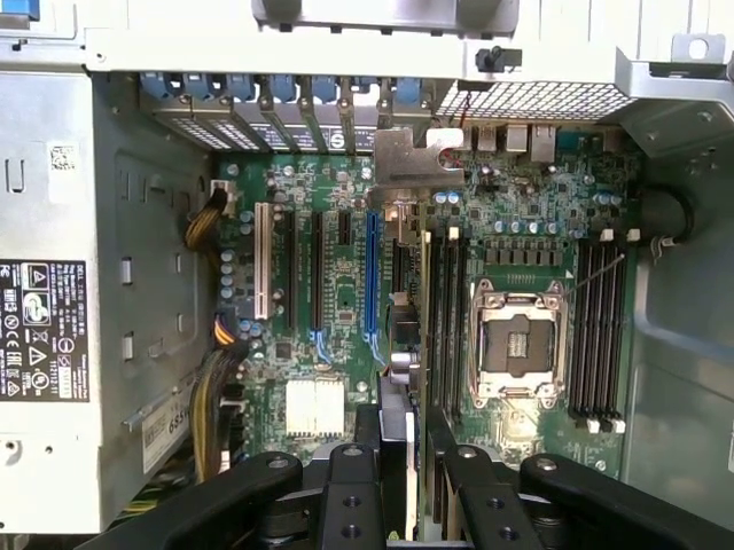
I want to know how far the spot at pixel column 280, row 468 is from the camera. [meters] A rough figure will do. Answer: 0.10
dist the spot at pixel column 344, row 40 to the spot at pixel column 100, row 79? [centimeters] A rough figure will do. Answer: 11
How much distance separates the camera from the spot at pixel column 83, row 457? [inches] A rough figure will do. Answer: 8
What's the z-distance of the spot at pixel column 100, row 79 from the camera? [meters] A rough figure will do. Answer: 0.20
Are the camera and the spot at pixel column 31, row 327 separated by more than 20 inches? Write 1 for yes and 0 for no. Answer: 0
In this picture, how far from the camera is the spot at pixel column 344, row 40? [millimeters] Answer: 186
